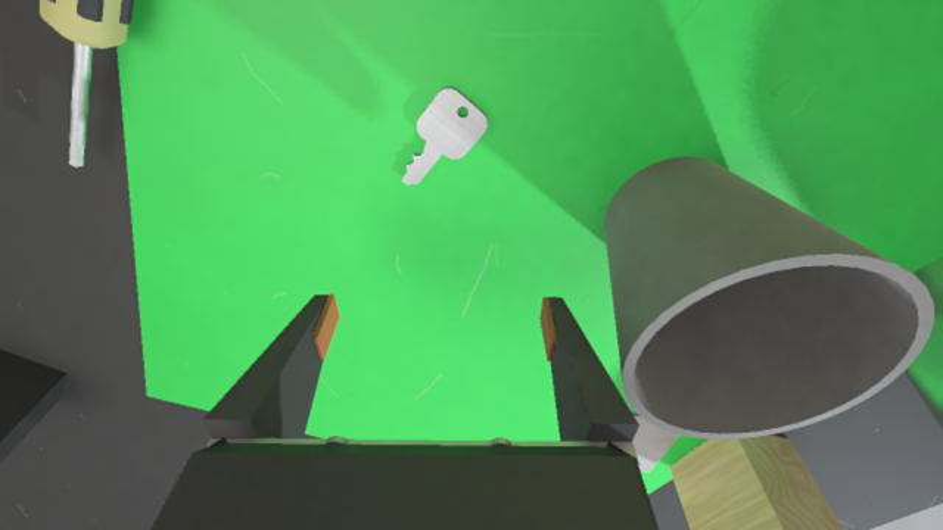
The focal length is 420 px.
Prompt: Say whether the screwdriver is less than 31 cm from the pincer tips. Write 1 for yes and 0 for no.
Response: 1

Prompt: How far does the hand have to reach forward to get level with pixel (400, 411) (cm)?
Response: 4.4 cm

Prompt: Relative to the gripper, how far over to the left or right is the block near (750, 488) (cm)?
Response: right: 16.5 cm

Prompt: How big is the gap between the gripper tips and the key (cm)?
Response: 6.1 cm

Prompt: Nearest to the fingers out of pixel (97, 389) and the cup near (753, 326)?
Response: the cup near (753, 326)

